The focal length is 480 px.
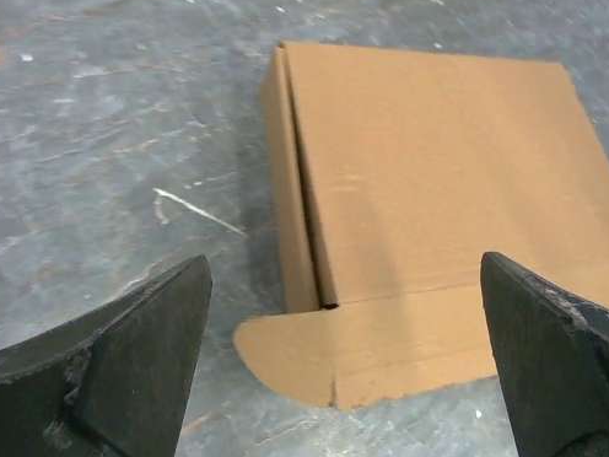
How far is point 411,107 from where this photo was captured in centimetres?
32.3

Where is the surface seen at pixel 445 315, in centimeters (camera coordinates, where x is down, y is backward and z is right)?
(5.1, -27.8, 8.2)

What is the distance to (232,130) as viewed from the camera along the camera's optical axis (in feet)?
1.17

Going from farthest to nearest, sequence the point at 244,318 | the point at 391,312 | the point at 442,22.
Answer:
the point at 442,22, the point at 244,318, the point at 391,312

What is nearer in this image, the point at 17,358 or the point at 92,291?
the point at 17,358

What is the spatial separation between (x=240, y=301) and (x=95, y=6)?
23.6cm

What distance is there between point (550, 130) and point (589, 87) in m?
0.19

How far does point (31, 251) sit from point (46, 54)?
135 mm

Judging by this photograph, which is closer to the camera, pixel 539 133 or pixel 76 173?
pixel 76 173

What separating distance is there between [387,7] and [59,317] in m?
0.36

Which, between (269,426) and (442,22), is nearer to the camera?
(269,426)

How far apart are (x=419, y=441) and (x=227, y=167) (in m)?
0.24

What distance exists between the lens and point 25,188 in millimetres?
309

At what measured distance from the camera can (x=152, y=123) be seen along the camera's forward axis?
1.118 feet

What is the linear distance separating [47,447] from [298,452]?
0.27 m

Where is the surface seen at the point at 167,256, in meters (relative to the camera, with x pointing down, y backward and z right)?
(0.018, -0.323, -0.089)

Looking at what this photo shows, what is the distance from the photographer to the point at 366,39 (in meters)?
0.41

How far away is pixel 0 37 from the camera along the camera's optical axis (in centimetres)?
32.6

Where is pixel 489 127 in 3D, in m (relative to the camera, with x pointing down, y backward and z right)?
(-0.074, -0.335, 0.135)

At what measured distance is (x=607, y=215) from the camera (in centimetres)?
33.2

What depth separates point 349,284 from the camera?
0.867 ft

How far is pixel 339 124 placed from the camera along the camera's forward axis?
0.30m

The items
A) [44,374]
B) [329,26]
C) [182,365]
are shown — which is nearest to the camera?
[44,374]
